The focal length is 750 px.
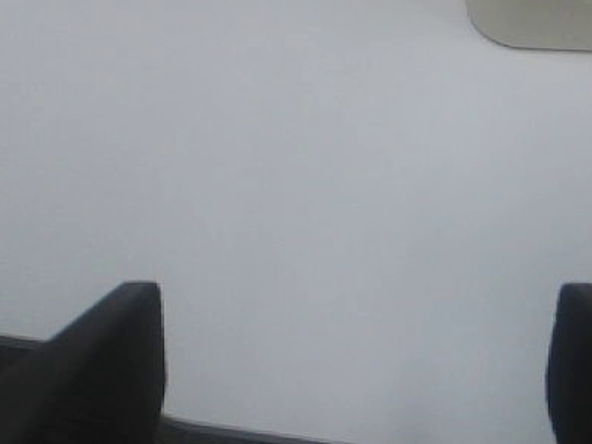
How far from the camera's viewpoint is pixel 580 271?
35.1 centimetres

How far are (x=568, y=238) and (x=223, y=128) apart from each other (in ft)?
0.604

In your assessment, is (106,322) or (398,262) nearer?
(106,322)

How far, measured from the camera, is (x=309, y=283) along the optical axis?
13.84 inches

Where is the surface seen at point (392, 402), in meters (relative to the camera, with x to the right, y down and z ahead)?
(0.040, 0.074, 0.320)

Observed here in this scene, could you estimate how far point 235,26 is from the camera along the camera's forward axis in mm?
432

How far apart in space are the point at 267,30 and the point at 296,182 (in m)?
0.105

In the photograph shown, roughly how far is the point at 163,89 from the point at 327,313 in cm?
15.8

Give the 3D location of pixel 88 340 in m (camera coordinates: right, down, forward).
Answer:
(-0.026, 0.014, 0.099)

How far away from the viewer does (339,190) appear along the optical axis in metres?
0.379

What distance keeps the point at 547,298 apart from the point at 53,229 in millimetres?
233

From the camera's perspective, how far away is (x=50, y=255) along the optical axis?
14.31 inches

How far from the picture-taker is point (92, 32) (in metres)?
0.430

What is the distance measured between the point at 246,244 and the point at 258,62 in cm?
11.5

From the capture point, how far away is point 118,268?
358 mm

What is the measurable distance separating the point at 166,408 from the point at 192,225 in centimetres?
8.7

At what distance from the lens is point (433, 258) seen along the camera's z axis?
35.7 centimetres

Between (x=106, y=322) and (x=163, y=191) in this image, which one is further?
(x=163, y=191)

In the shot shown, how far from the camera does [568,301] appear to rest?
0.112m

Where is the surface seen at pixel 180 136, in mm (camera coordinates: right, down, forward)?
(-60, -45, 397)

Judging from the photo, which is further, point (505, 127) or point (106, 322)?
point (505, 127)
